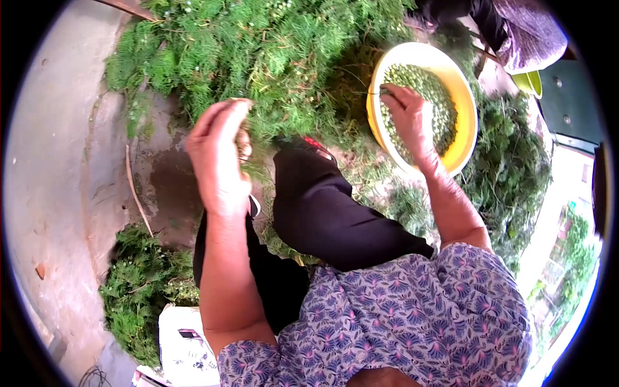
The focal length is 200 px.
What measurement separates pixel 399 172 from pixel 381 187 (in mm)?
96

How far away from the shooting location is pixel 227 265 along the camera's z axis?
0.203 m

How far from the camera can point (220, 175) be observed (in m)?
0.176

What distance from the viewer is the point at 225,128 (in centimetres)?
17.1

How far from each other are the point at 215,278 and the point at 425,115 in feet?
1.174

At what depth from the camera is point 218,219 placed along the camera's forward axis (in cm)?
18.7

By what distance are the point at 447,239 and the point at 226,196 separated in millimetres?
354

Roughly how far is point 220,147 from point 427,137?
0.905ft

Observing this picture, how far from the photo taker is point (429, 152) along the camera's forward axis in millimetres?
255

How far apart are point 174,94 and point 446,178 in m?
0.834

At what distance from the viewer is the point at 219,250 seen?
198 mm

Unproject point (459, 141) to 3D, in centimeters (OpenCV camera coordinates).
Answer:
(58.4, -19.5, 56.4)

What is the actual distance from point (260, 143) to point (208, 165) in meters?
0.434

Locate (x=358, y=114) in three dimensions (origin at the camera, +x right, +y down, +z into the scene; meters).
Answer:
(0.177, -0.261, 0.614)

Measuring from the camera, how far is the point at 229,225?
19.5 centimetres

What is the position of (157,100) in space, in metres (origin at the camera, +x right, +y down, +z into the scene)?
(-0.582, -0.364, 0.555)

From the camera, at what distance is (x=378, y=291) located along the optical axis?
0.705 ft

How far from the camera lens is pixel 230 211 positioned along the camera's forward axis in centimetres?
19.2
